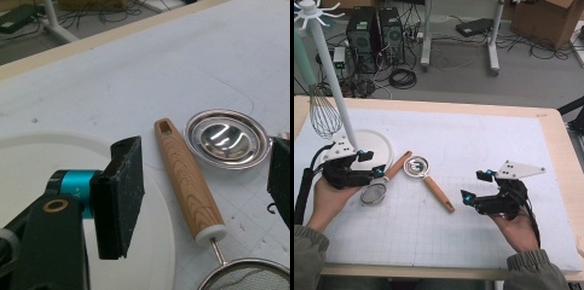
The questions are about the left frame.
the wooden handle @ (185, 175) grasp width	2 cm
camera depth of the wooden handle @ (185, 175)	18 cm
